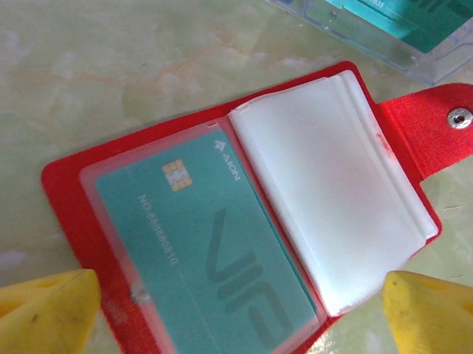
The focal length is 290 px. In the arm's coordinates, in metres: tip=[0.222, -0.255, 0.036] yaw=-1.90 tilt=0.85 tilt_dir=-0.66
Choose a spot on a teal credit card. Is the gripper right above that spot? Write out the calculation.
Teal credit card: pixel (214, 243)
Where the gripper would land: (224, 266)
Error right in the image ≈ -0.005 m
Error up in the image ≈ 0.008 m
Image right, in the arm's axes = (cos(yaw), sin(yaw)) = (cos(-1.90), sin(-1.90)) = (-0.323, -0.946)
Image up, in the arm's axes = (-sin(yaw), cos(yaw)) = (0.946, -0.323)
Move = error right * image right + error up * image up = -0.005 * (-0.323, -0.946) + 0.008 * (0.946, -0.323) = (0.009, 0.002) m
New position = tip + move = (0.222, -0.255) + (0.009, 0.002) = (0.231, -0.253) m
Distance to move = sqrt(0.009^2 + 0.002^2) = 0.009 m
Lined up (within 0.02 m)? 0.009 < 0.02, so yes
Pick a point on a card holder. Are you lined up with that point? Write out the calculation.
Card holder: pixel (74, 192)
Where the gripper would land: (224, 266)
Error right in the image ≈ -0.056 m
Error up in the image ≈ 0.024 m
Image right, in the arm's axes = (cos(yaw), sin(yaw)) = (cos(-1.90), sin(-1.90)) = (-0.323, -0.946)
Image up, in the arm's axes = (-sin(yaw), cos(yaw)) = (0.946, -0.323)
Move = error right * image right + error up * image up = -0.056 * (-0.323, -0.946) + 0.024 * (0.946, -0.323) = (0.041, 0.045) m
New position = tip + move = (0.222, -0.255) + (0.041, 0.045) = (0.263, -0.210) m
Distance to move = sqrt(0.041^2 + 0.045^2) = 0.061 m
Lined up (within 0.02 m)? 0.061 >= 0.02, so no
